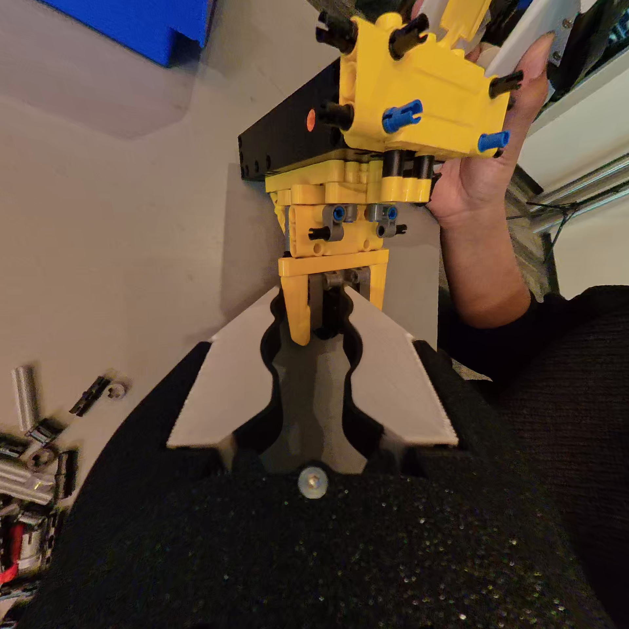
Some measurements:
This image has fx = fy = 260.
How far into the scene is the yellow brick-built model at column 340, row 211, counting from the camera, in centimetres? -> It's 12.0 centimetres away.
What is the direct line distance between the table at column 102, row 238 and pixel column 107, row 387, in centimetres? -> Looks like 7.0 centimetres.
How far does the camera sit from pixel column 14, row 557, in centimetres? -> I'd estimate 8.9 centimetres.
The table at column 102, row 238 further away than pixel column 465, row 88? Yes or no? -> Yes.
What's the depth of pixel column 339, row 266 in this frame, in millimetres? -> Maybe 137 millimetres.
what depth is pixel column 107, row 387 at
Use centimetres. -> 11.1 centimetres or so.
